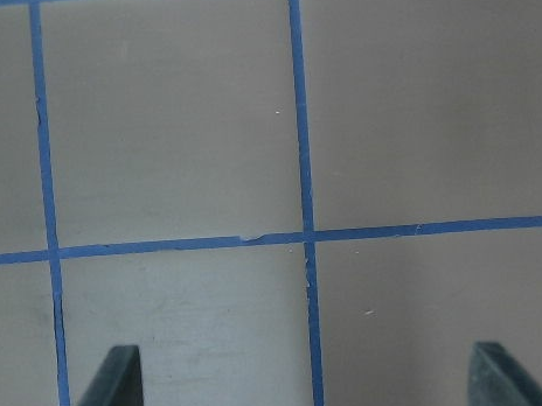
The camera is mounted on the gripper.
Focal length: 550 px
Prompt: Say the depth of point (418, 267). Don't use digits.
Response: four hundred ninety-six millimetres

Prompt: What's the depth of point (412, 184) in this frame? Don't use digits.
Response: four hundred ninety-six millimetres

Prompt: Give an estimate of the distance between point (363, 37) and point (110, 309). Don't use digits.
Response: three hundred thirty-nine millimetres

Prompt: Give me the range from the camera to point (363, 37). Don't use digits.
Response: four hundred ninety-six millimetres

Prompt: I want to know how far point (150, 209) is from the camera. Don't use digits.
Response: five hundred one millimetres

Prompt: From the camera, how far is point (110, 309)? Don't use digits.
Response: five hundred three millimetres

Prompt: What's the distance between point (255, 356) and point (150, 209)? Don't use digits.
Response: one hundred sixty-seven millimetres

